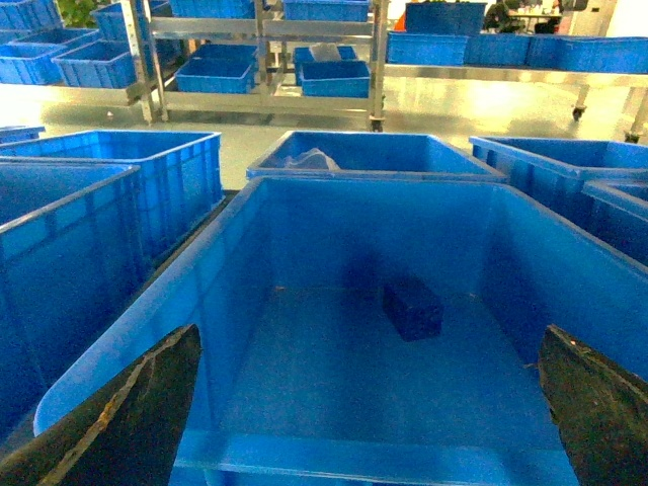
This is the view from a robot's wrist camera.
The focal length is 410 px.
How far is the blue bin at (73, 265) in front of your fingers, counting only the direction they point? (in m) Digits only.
0.27

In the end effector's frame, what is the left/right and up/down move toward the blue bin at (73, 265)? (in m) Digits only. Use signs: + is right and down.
[-0.27, 0.15]

